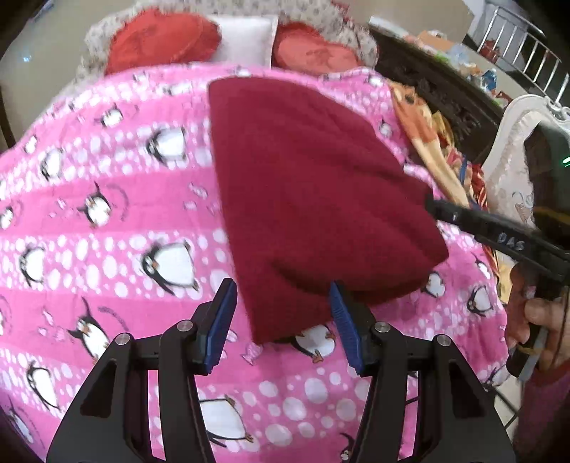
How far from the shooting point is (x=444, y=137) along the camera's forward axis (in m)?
0.46

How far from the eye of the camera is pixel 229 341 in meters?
0.15

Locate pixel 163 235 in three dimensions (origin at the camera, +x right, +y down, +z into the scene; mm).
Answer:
(-113, 2, 187)

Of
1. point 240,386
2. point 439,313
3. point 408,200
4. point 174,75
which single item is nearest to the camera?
point 240,386

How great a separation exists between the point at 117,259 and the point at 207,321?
0.15 m

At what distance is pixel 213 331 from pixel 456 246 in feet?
1.09

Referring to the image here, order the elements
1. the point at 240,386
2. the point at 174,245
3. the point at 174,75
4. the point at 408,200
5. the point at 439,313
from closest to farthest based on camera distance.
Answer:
the point at 240,386 → the point at 408,200 → the point at 174,245 → the point at 439,313 → the point at 174,75

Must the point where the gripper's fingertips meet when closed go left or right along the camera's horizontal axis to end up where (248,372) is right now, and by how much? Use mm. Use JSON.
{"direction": "left", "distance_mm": 26}

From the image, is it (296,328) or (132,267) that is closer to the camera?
(296,328)

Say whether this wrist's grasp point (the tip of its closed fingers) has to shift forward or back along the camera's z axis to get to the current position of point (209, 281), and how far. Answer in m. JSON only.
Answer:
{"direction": "forward", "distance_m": 0.047}

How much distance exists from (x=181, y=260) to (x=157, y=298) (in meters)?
0.04

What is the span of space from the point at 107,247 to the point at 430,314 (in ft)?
1.20

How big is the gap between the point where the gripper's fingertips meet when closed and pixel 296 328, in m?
0.03

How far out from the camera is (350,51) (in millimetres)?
644

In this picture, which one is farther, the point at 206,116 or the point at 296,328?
the point at 206,116

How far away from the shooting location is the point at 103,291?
0.14m

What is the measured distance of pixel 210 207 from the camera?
0.691 ft

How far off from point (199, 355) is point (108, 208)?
0.21 m

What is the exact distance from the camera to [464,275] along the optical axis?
0.23m

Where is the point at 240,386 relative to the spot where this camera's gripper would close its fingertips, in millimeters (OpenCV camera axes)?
(-31, 83, 4)

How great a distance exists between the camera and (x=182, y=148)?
216 mm

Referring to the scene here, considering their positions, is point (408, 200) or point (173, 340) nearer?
point (173, 340)

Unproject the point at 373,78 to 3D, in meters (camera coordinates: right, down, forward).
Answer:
(0.225, -0.381, 0.408)

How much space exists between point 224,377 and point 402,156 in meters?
0.50

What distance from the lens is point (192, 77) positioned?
281 millimetres

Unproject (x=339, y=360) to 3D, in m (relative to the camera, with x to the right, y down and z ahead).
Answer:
(0.049, 0.109, 0.160)

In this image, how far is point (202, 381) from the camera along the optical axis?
0.13 meters
